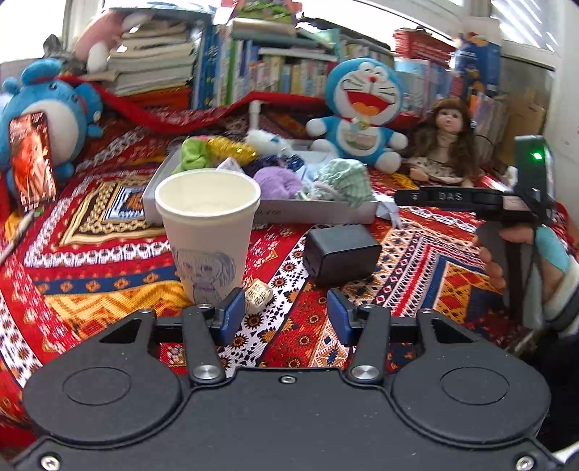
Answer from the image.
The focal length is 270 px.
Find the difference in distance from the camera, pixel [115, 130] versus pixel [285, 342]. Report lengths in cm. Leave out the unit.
29
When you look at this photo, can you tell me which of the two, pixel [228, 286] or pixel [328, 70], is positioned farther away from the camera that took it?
pixel [328, 70]
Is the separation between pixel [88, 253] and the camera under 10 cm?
No.
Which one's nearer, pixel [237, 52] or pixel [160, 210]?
pixel [160, 210]
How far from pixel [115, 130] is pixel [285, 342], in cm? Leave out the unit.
56
